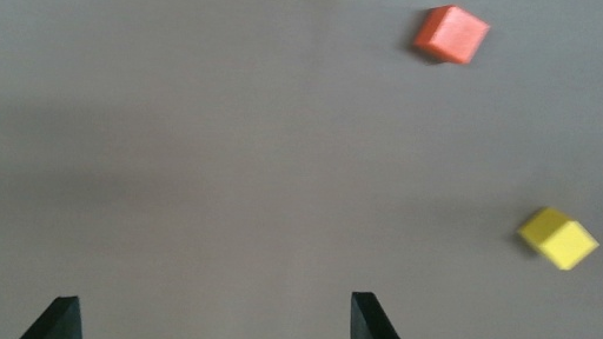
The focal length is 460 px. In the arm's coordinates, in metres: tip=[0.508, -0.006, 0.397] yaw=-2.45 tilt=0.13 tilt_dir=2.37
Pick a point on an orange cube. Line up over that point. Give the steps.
Orange cube: pixel (451, 33)
Where the gripper would land: (234, 109)
Offset right in the picture ≈ 0.243 m
Offset up in the picture ≈ 0.090 m
Picture right, in the arm's axes = (cos(yaw), sin(yaw)) = (cos(-2.45), sin(-2.45)) = (-0.770, -0.638)
Picture up, in the arm's axes = (-sin(yaw), cos(yaw)) = (0.638, -0.770)
Move = offset right * picture right + offset up * picture up = 0.243 * (-0.770, -0.638) + 0.090 * (0.638, -0.770) = (-0.130, -0.224) m
Target = tip + move = (0.508, -0.006) + (-0.130, -0.224) = (0.378, -0.230) m
Distance to move = sqrt((-0.130)^2 + (-0.224)^2) = 0.259 m
Already lined up (within 0.02 m)? 0.259 >= 0.02, so no
